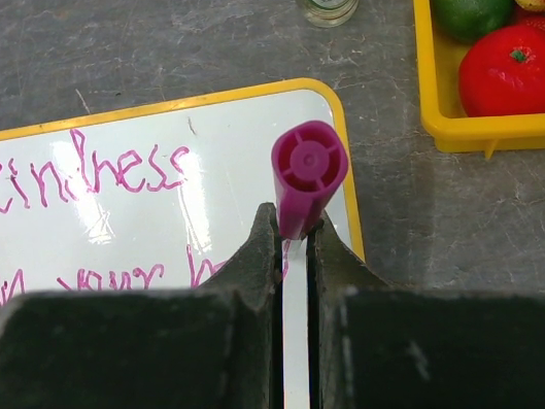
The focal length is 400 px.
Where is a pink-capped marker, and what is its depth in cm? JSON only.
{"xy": [309, 156], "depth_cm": 6.7}
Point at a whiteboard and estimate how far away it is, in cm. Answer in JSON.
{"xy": [129, 199], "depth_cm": 23.2}
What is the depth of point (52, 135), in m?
0.23
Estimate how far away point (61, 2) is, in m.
0.52
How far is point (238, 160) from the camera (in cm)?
21.7
